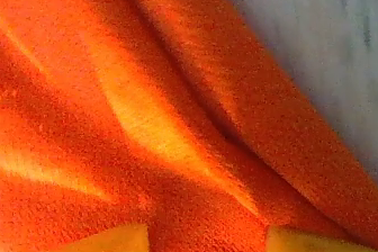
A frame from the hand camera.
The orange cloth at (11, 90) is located 5.4 cm from the end effector's fingertips.
